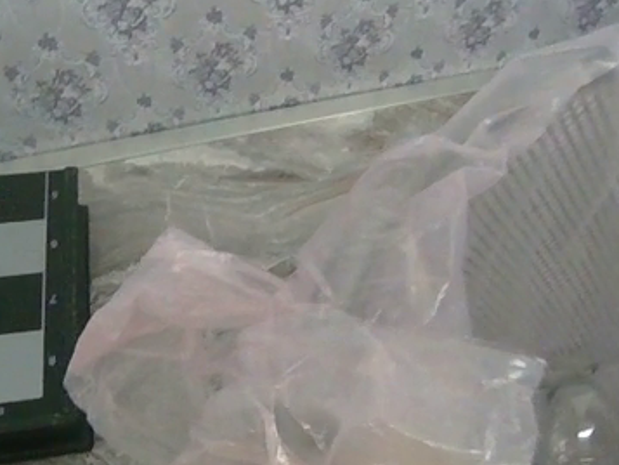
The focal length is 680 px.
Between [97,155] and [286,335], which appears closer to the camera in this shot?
[286,335]

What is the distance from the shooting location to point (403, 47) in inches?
22.71

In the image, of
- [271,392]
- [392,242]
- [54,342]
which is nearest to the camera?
[271,392]

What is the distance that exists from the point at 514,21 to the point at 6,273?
45.7 cm

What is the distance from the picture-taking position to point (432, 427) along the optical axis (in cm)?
9.5

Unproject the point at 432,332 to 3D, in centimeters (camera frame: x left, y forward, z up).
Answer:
(-1.9, 10.8, -1.6)

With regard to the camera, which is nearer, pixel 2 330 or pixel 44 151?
pixel 2 330

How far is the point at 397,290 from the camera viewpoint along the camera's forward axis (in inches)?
4.56

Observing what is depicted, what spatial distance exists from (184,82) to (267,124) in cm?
7.3

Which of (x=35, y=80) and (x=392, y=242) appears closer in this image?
(x=392, y=242)

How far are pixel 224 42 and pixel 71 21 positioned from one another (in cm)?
11.0

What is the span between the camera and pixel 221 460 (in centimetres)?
9.8

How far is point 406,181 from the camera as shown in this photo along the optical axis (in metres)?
0.139

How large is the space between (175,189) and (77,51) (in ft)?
0.381

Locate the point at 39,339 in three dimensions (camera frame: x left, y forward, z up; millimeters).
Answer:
(149, 369, -59)

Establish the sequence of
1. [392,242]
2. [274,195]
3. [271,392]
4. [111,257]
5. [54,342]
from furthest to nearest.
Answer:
1. [274,195]
2. [111,257]
3. [54,342]
4. [392,242]
5. [271,392]

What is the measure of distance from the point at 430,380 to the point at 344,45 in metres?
0.485

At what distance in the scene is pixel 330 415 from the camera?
95mm

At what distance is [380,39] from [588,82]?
41.7 centimetres

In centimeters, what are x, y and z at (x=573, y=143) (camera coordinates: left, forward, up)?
(-6.7, 17.4, 2.2)

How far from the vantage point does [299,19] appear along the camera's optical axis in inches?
20.50

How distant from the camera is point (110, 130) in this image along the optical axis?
0.535 metres

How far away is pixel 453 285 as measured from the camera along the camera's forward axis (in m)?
0.115
